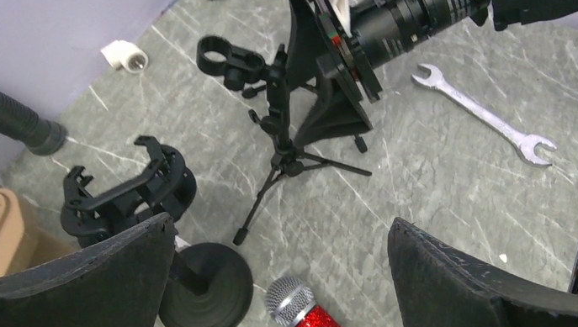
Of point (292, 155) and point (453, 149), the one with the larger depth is point (453, 149).
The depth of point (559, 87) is five hundred twenty-nine millimetres.
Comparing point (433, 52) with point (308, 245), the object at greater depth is point (433, 52).
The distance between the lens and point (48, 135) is five hundred ten millimetres.
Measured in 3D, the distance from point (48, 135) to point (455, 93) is five hundred eighty-one millimetres.
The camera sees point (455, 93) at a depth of five hundred twenty-six millimetres.
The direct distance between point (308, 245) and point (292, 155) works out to one hundred ten millimetres.
